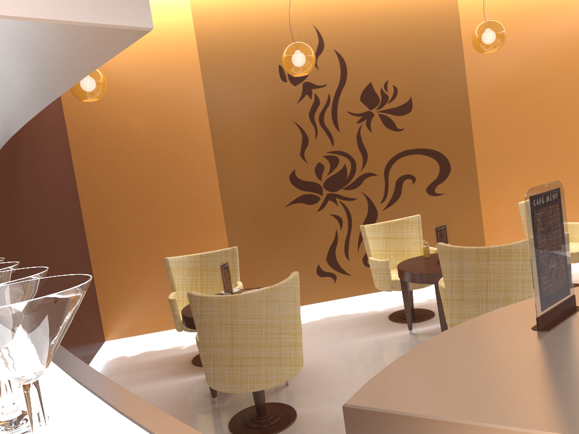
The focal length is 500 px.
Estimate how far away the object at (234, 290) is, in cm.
445.4
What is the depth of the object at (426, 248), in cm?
476.3
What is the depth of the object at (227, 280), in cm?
415.6
